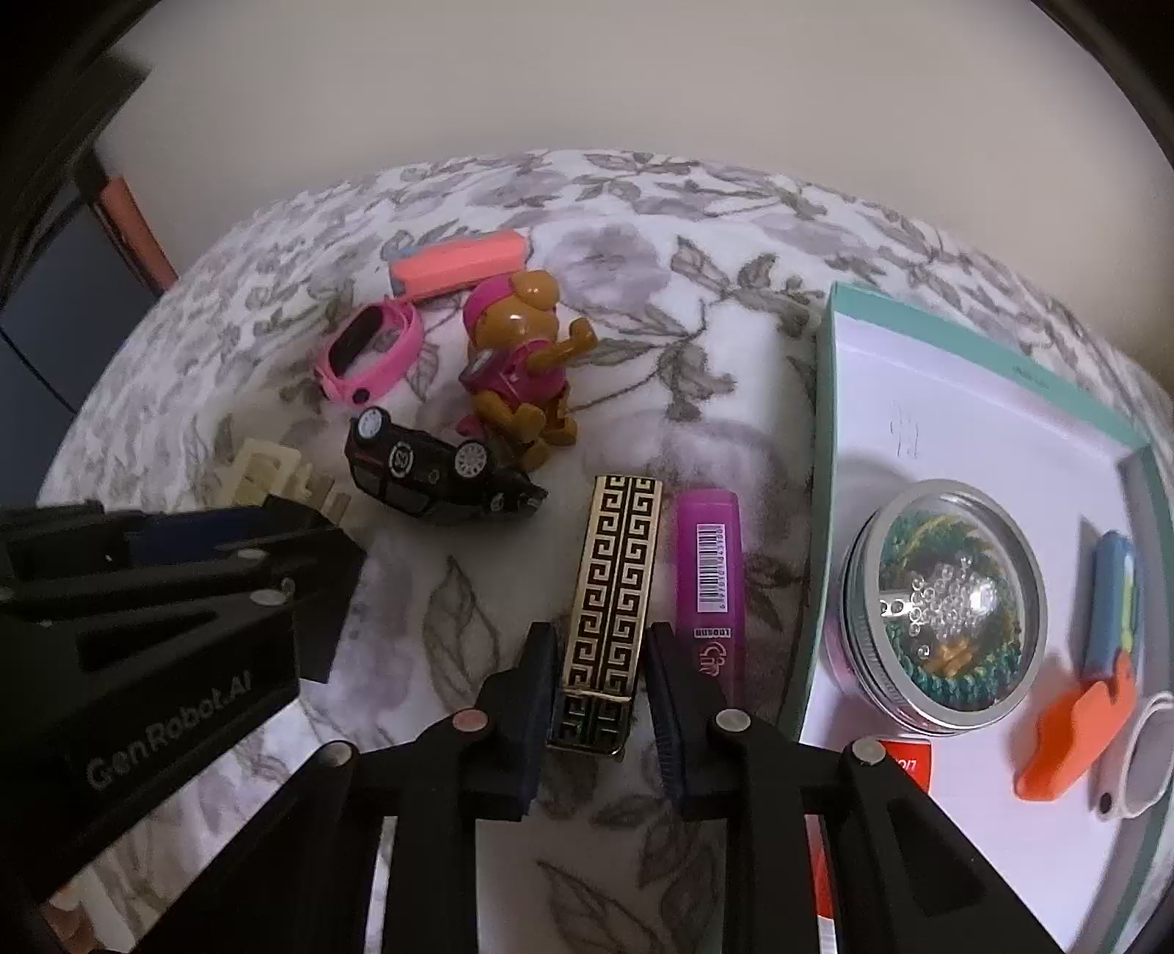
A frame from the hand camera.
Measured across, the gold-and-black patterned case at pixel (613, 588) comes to 0.8 inches.
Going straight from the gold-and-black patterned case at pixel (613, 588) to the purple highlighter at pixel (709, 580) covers 1.1 inches.
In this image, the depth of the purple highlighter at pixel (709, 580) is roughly 4.8 inches.
